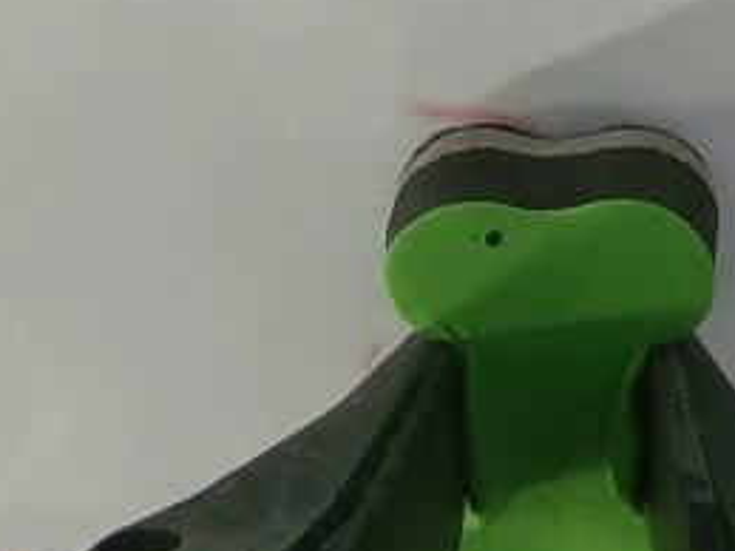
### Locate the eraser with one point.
[551, 271]

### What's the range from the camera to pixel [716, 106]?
138 mm

